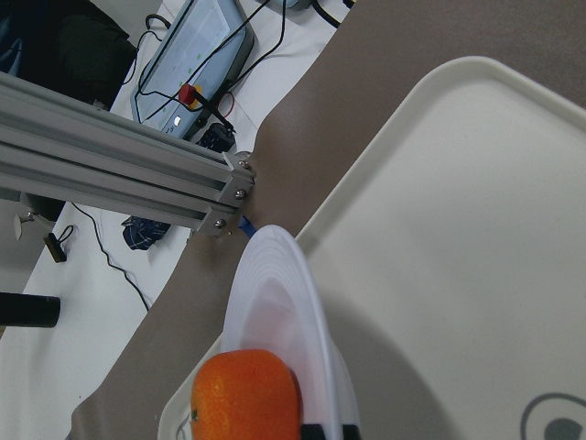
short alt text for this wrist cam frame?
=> Gripper view of a workspace with a tray and fruit
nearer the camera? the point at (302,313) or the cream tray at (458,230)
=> the point at (302,313)
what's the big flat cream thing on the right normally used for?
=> It's a tray, used for holding or carrying items.
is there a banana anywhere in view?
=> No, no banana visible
